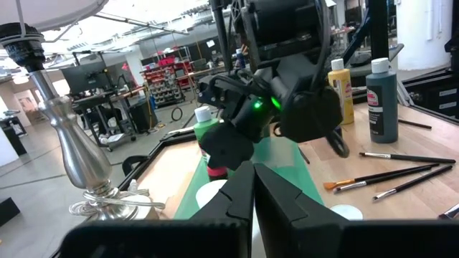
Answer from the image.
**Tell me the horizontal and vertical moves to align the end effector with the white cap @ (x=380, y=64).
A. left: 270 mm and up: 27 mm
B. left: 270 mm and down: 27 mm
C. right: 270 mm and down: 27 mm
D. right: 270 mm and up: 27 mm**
D. right: 270 mm and up: 27 mm

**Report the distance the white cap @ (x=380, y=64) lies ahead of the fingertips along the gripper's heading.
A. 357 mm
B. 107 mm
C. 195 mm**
A. 357 mm

